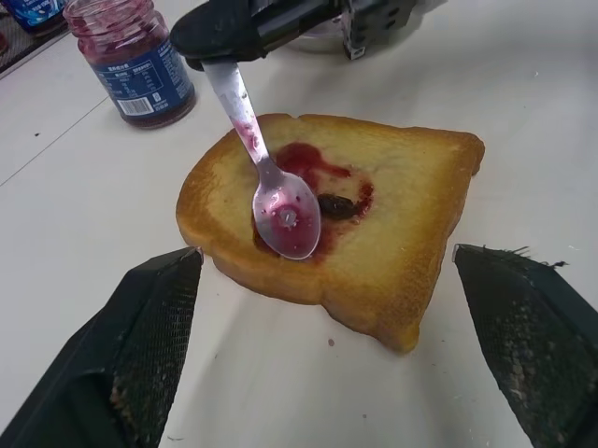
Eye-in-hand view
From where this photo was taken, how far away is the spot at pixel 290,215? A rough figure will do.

Estimated at 15 centimeters.

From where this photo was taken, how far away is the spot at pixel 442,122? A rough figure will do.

Estimated at 22 centimeters.

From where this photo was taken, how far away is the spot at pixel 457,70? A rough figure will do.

Estimated at 25 centimeters.

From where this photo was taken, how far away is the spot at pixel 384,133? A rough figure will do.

Estimated at 19 centimeters.

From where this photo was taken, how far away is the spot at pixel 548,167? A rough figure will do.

Estimated at 19 centimeters.

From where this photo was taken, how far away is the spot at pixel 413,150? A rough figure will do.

Estimated at 18 centimeters.

